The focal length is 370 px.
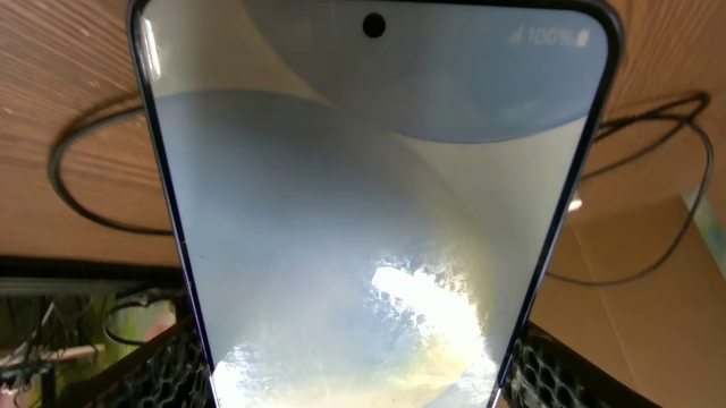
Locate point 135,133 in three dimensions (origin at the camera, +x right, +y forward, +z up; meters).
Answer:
(-0.121, 0.193, 0.038)

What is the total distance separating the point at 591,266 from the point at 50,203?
91.8 cm

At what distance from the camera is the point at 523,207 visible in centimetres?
7.0

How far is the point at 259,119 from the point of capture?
0.064 metres

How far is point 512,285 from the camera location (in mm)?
78

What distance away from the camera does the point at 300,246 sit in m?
0.076

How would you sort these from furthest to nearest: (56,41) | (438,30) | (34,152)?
(34,152) → (56,41) → (438,30)

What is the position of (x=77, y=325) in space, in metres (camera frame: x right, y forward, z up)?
(-1.078, 1.373, -0.457)

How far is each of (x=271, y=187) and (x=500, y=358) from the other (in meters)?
0.066

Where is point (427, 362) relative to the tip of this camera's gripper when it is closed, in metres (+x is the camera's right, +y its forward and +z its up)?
(0.016, -0.006, -0.004)

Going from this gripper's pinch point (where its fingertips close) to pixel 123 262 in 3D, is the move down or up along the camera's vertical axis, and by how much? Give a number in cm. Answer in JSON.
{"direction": "down", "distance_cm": 2.8}

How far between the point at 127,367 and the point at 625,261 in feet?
3.098

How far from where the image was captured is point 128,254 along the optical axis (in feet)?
1.219

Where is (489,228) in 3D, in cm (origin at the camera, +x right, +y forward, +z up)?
(2.4, 7.2, -0.5)

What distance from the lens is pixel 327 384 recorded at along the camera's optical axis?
9.4 centimetres

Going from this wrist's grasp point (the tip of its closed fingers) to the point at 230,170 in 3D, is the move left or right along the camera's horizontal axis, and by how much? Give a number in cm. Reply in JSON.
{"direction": "left", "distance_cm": 2.4}

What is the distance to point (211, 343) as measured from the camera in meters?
0.087

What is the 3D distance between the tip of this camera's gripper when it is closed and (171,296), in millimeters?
433

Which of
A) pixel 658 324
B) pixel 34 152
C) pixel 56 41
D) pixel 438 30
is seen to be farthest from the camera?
pixel 658 324

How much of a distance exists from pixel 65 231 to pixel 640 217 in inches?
38.47

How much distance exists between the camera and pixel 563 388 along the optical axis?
0.069 m

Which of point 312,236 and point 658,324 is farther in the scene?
point 658,324

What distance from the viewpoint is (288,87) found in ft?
0.201

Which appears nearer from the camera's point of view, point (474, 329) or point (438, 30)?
point (438, 30)

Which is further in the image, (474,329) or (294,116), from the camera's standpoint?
(474,329)

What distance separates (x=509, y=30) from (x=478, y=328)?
6.1 centimetres
